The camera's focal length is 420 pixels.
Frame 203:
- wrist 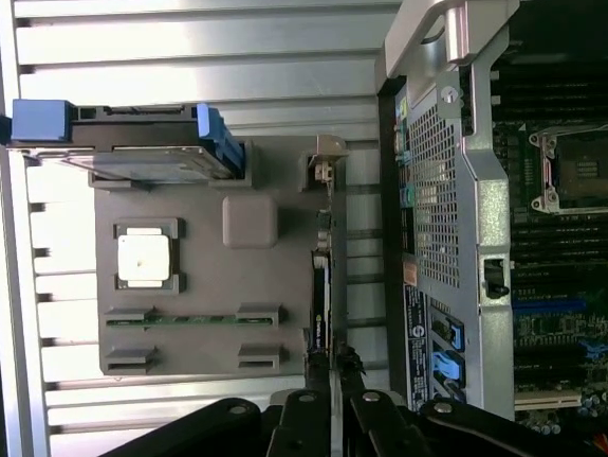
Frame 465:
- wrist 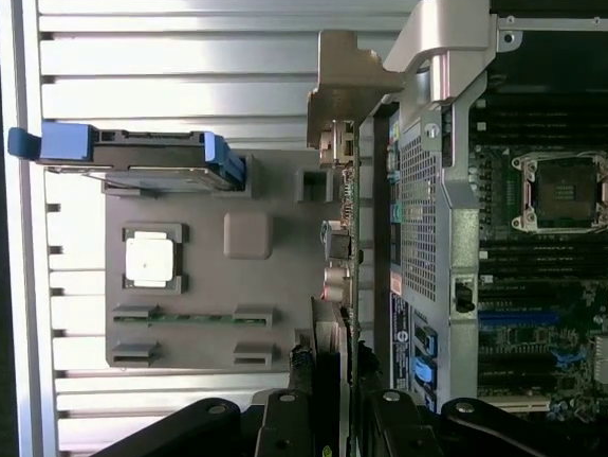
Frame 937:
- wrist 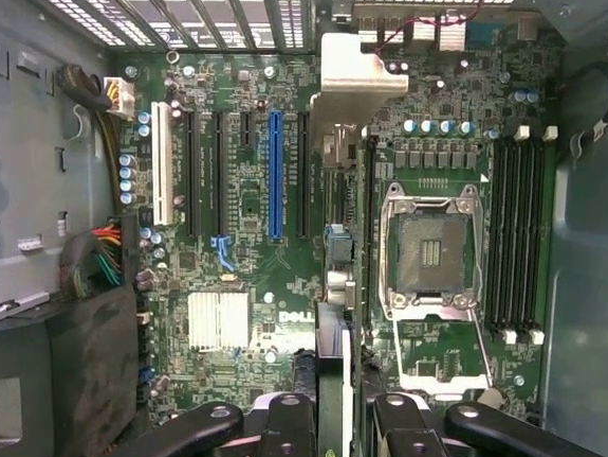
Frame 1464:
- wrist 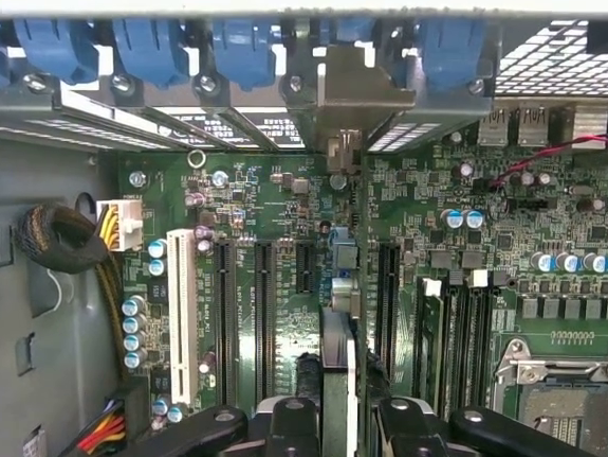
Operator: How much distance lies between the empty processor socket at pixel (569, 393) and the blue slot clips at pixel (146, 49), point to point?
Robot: about 24.0 centimeters
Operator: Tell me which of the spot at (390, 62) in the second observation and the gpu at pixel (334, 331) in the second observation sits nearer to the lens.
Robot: the gpu at pixel (334, 331) in the second observation
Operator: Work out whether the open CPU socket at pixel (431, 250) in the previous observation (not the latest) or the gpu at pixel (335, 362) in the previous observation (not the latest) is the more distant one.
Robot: the open CPU socket
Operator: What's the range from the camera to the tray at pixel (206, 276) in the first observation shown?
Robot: about 36.4 centimeters
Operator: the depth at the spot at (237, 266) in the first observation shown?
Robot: about 36.5 centimeters
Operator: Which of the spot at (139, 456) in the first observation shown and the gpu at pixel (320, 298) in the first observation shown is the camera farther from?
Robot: the gpu at pixel (320, 298) in the first observation shown
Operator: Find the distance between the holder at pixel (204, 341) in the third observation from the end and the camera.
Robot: about 39.2 centimeters
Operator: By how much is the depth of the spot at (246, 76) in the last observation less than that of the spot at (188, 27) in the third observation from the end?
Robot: 30.6 centimeters
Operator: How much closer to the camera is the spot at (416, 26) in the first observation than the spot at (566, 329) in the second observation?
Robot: 14.7 centimeters
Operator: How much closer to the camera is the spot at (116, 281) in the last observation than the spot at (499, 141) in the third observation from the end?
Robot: 16.8 centimeters
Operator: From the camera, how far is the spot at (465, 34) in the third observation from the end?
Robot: about 22.8 centimeters
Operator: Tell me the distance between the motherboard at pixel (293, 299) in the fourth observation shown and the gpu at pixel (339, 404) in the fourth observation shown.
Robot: about 8.0 centimeters
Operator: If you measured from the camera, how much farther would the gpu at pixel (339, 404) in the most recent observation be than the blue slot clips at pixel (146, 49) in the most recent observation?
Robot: about 5.2 centimeters
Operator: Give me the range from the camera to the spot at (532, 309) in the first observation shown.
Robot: about 34.7 centimeters
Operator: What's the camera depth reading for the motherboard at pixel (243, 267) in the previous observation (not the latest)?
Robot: about 31.4 centimeters
